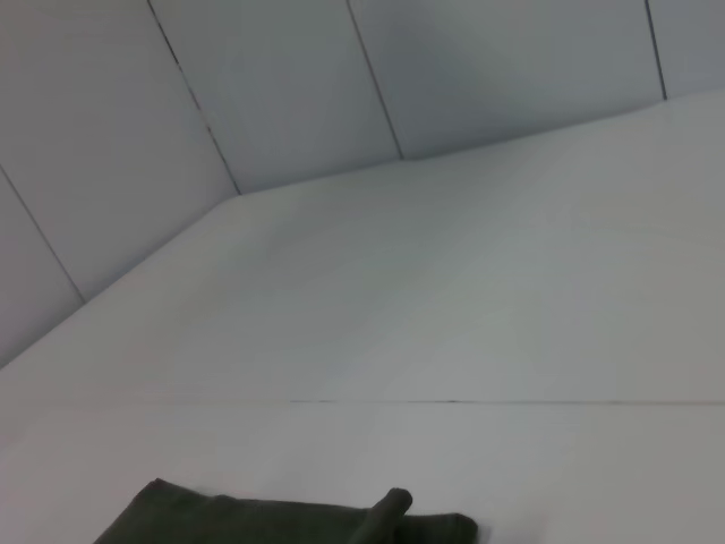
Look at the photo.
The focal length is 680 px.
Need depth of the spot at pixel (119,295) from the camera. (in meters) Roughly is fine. ~1.02 meters.
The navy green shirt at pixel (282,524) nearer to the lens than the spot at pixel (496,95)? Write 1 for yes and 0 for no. 1
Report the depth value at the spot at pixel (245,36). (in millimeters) ~1104 millimeters.
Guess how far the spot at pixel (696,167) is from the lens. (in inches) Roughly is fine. ~27 inches.
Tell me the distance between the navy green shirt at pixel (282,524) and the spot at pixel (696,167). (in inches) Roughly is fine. ~20 inches.
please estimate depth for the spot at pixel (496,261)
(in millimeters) ~654 millimeters.
